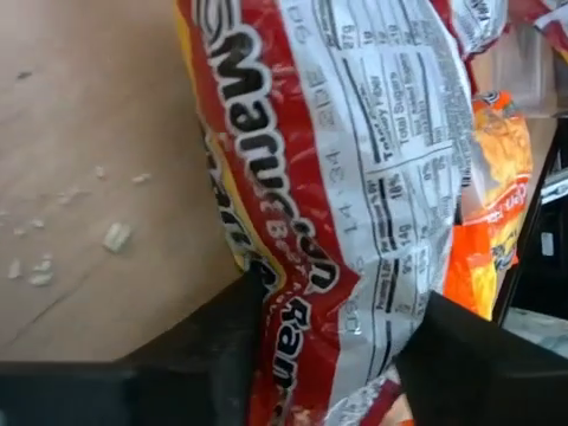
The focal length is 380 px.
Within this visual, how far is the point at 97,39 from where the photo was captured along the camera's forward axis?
0.258 feet

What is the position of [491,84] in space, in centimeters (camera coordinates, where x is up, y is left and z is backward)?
(8.8, -14.2, -26.1)

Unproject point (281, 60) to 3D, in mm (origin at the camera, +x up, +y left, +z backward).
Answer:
(26, 1, -66)

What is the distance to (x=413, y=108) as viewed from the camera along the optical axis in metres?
0.074

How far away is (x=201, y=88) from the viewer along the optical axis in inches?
2.92

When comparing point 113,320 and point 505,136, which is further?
point 505,136

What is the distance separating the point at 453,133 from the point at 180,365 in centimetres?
6.9

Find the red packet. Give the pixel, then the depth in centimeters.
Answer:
[353, 178], 7.0 centimeters

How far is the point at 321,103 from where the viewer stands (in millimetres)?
67

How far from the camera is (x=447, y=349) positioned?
6.9cm

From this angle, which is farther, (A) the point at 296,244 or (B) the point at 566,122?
(B) the point at 566,122

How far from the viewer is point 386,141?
71mm

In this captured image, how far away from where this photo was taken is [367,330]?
76mm

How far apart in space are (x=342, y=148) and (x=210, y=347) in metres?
0.041

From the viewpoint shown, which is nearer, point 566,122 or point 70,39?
point 70,39

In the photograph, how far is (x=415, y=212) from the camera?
0.074m

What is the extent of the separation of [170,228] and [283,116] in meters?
0.043
